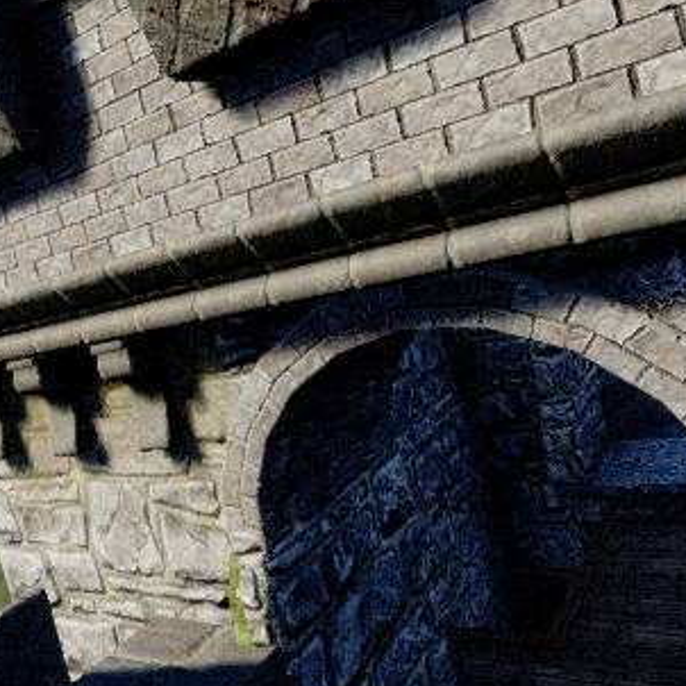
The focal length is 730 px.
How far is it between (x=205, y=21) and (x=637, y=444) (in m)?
12.1

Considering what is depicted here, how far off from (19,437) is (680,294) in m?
5.15

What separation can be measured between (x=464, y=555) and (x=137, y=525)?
23.8 feet

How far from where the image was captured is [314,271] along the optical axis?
3.87m

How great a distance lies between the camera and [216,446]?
5010mm

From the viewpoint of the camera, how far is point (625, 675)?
24.8ft

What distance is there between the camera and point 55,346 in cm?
497

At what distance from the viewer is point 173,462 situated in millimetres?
5244

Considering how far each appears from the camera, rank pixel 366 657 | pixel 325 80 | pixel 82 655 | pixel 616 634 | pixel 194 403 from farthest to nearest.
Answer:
pixel 616 634 → pixel 82 655 → pixel 366 657 → pixel 194 403 → pixel 325 80

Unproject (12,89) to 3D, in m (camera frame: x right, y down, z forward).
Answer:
(-2.03, -1.56, 4.14)

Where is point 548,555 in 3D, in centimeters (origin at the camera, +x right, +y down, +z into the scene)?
(329, 348, 1286)

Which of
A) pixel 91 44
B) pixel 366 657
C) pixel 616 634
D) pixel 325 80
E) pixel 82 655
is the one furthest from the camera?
pixel 616 634

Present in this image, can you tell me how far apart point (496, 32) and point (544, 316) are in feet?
4.44

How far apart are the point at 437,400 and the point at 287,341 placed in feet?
24.7

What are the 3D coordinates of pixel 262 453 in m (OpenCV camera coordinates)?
(-0.55, 0.71, 4.75)

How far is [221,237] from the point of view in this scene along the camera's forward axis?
12.8 ft

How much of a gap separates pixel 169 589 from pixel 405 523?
221 cm

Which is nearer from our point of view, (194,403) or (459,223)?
(459,223)

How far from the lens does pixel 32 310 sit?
16.2 ft

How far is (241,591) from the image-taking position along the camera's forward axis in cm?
496

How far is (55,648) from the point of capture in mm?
4157

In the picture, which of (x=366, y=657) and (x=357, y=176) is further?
(x=366, y=657)
